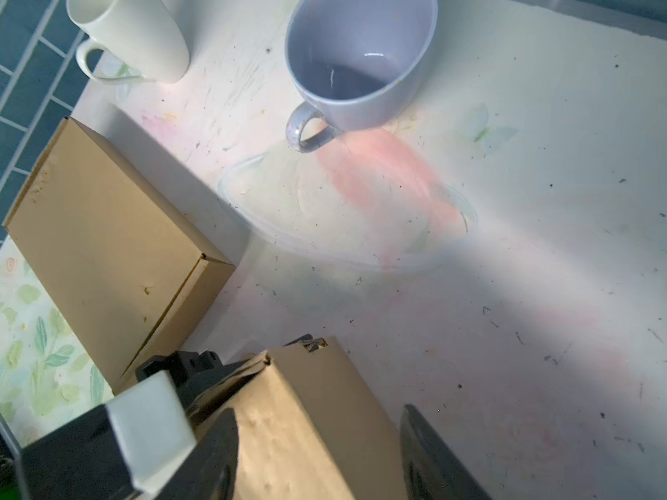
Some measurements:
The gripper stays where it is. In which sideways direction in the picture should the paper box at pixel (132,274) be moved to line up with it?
Right.
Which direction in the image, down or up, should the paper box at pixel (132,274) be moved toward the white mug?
Up.
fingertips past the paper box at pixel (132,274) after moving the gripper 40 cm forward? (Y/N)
Y.
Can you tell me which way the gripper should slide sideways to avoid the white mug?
Right.
